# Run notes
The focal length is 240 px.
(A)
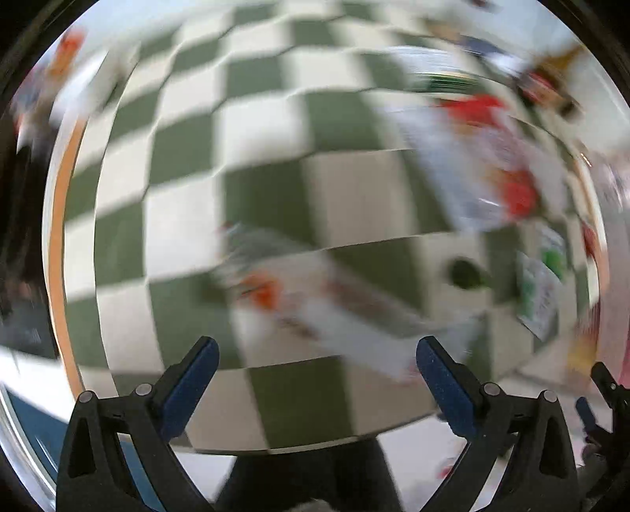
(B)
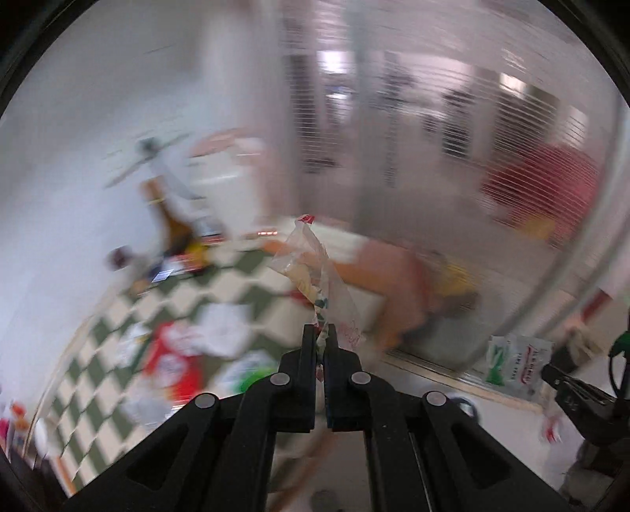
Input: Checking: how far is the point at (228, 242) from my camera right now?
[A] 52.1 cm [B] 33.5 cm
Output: A
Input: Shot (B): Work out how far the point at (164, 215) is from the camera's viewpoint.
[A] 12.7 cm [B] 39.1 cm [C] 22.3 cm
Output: B
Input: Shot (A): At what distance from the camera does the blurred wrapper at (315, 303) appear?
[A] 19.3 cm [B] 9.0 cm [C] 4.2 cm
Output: A
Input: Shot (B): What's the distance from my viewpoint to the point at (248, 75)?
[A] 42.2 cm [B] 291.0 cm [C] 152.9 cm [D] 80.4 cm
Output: A
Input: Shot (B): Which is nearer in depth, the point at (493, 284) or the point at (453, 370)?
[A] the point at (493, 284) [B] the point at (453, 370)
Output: A
